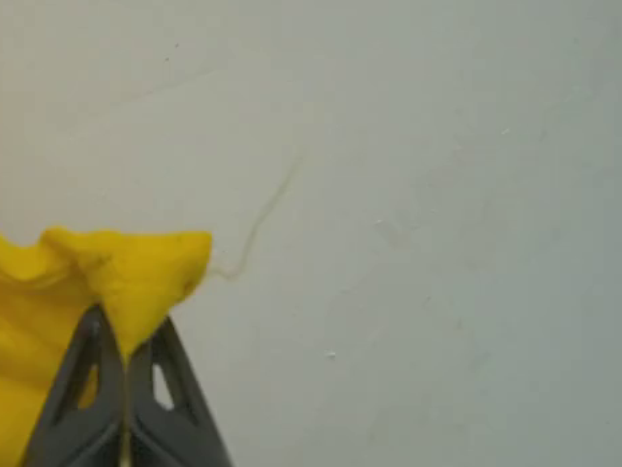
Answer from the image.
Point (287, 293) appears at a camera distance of 25.8 cm.
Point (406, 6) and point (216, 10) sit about 6.5 cm from each other.
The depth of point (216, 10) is 22.5 cm.
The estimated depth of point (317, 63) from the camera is 23.8 cm.
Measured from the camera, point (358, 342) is 27.0 cm away.
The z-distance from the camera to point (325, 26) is 23.6 cm.
